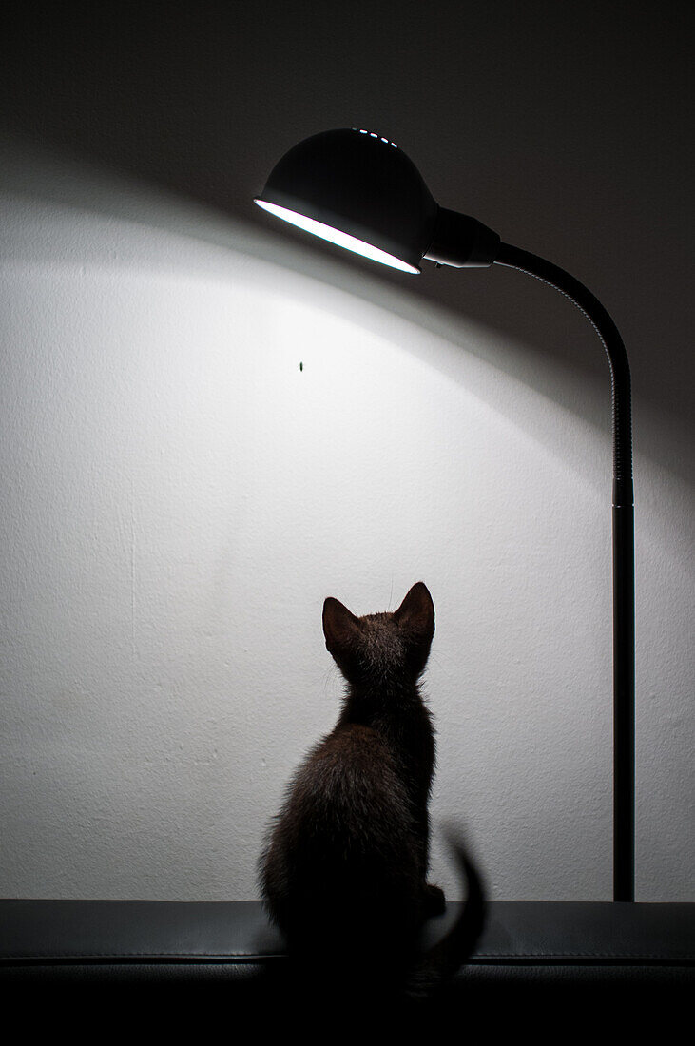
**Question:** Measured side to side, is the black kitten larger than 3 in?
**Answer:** yes

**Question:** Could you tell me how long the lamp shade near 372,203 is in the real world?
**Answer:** 7.4 in

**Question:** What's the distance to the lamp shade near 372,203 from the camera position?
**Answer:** 21.7 in

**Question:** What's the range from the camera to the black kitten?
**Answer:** 22.4 in

